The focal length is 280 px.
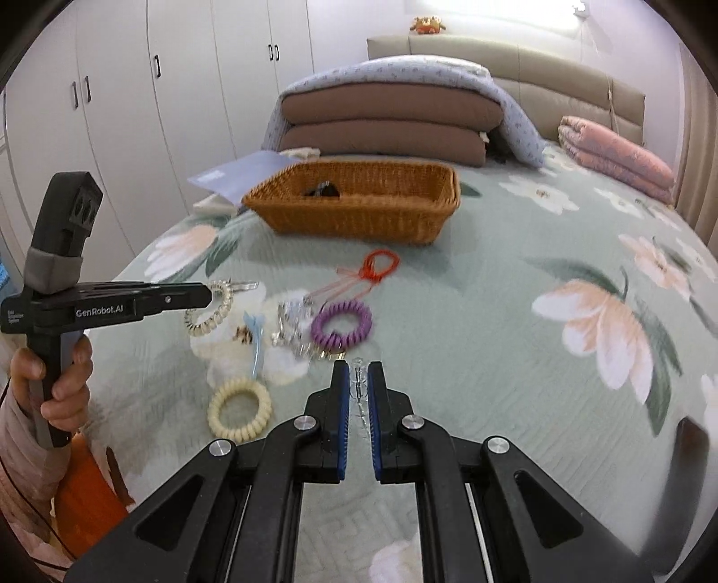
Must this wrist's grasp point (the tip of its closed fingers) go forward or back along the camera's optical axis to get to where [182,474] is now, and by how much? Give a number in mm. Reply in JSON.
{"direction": "back", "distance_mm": 78}

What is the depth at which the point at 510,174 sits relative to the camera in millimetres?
569

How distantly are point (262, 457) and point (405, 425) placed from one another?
0.04 metres

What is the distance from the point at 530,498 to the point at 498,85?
183.0 cm

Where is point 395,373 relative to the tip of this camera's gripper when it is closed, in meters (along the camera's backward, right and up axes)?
(-0.076, 0.028, -0.020)

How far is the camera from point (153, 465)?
5.73 inches

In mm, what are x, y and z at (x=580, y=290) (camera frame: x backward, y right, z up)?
(-249, 266, 10)

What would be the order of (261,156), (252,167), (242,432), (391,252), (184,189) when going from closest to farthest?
(242,432) → (391,252) → (252,167) → (261,156) → (184,189)

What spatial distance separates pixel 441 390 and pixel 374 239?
0.702 feet

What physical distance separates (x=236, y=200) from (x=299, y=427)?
0.48 m

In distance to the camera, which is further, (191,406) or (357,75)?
(357,75)

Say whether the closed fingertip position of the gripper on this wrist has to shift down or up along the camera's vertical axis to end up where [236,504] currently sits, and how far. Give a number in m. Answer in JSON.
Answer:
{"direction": "down", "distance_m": 0.021}

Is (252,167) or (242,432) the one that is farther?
(252,167)

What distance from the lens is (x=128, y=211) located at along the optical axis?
0.81m

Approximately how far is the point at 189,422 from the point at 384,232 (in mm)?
286

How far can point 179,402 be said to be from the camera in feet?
0.62

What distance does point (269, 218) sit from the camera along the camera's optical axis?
352 millimetres

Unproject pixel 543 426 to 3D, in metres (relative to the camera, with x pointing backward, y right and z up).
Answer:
(-0.153, 0.137, -0.094)

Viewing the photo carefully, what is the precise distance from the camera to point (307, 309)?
263 millimetres

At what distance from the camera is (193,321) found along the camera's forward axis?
227mm

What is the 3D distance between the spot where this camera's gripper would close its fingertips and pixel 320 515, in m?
0.10

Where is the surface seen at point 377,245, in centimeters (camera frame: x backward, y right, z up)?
(-33.6, 2.4, 6.6)

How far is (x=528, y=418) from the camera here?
16.1 centimetres

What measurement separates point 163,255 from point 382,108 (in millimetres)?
623

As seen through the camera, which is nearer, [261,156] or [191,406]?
[191,406]

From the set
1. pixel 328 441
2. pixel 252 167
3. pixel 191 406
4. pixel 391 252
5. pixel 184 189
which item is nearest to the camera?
pixel 328 441

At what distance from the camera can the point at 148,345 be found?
0.788 feet
